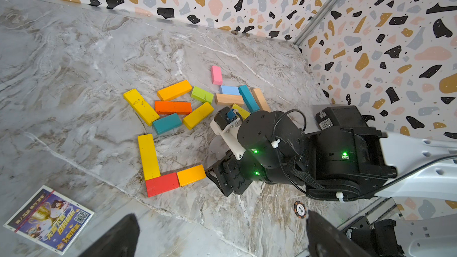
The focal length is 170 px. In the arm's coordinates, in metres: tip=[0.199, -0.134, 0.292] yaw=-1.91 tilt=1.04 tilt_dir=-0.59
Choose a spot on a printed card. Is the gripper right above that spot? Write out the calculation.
Printed card: pixel (48, 219)
Spot straight below the gripper: (162, 227)
Error right in the image ~ -0.170 m
Error up in the image ~ 0.009 m
Image right, in the arm's axes = (cos(yaw), sin(yaw)) = (cos(-1.91), sin(-1.91)) = (-0.333, -0.943)
Image up, in the arm's axes = (-sin(yaw), cos(yaw)) = (0.943, -0.333)
Move = error right * image right + error up * image up = -0.170 * (-0.333, -0.943) + 0.009 * (0.943, -0.333) = (0.065, 0.157) m
Goal = tip + move = (0.199, -0.134) + (0.065, 0.157) = (0.264, 0.023) m
Distance to move = sqrt(0.065**2 + 0.157**2) = 0.170 m
Lined up (within 0.02 m)? 0.170 >= 0.02, so no
